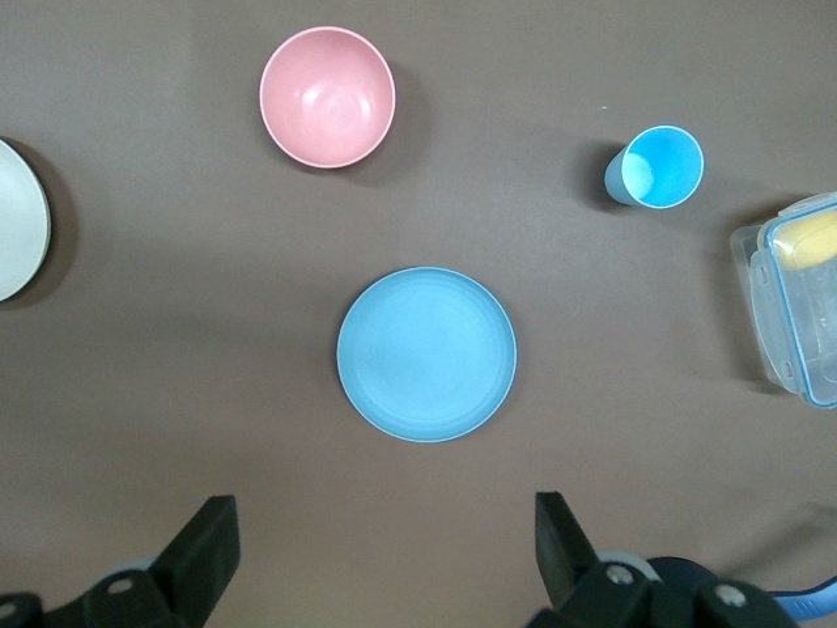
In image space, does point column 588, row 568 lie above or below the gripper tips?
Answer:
Below.
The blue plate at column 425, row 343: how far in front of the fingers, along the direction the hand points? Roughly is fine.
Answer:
Approx. 17 in.
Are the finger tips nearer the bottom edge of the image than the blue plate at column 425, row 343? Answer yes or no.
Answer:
Yes.
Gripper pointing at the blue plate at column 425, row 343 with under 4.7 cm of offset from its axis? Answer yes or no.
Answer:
Yes
